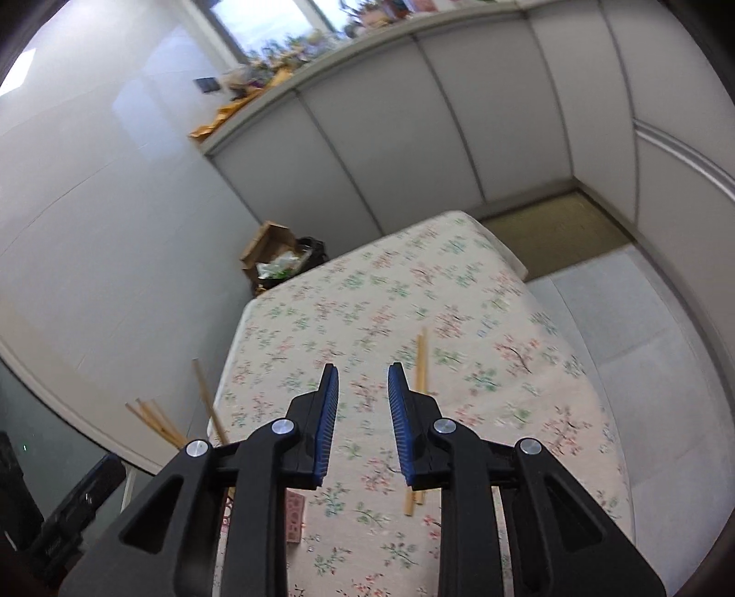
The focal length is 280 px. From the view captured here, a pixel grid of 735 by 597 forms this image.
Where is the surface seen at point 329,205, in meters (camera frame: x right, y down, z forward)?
(-0.120, -0.356, 0.975)

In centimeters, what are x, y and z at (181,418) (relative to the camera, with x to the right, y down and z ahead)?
(-42.6, 26.9, 52.6)

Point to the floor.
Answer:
[610,311]

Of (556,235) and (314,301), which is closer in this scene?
(314,301)

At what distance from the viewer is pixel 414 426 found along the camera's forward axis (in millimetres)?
80

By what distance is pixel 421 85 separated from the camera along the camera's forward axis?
65.4 centimetres

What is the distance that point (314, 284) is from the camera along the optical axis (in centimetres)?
61.4

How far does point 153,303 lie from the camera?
21.66 inches

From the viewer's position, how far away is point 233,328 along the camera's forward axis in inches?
30.73

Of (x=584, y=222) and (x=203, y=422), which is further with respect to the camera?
(x=584, y=222)

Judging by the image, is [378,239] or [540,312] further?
[378,239]

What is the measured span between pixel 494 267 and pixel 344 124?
0.678 m

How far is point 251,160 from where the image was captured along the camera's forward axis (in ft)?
2.785

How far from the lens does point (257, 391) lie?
47.4 centimetres

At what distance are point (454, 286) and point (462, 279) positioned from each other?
1.8 cm

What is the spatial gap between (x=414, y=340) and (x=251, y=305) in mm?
489

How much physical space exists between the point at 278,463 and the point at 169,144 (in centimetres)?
102.3

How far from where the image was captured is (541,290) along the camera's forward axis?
68.2 cm
